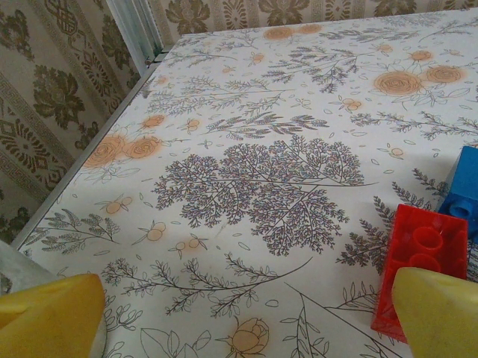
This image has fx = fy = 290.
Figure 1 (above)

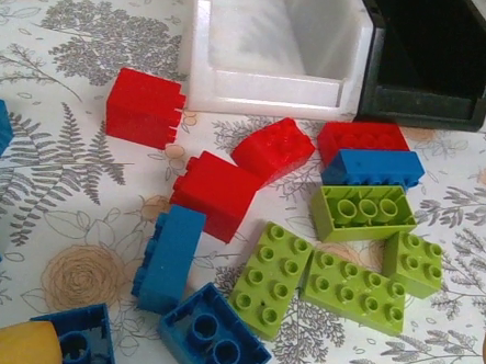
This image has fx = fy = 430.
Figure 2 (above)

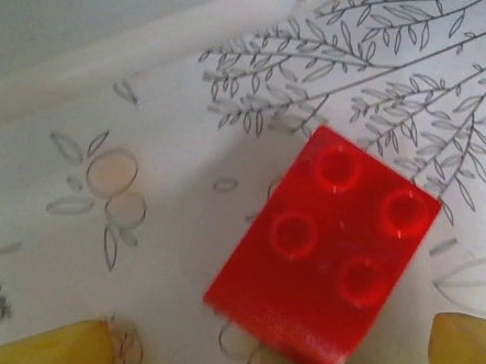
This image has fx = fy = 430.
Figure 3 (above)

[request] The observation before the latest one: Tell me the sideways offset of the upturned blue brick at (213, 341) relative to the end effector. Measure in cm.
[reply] 2.6cm left
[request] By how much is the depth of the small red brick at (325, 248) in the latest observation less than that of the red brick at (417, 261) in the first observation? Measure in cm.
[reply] 5.3cm
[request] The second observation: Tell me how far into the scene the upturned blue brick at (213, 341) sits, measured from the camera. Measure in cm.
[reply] ~20.9cm
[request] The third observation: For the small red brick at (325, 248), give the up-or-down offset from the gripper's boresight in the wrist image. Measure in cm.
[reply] 2.3cm up
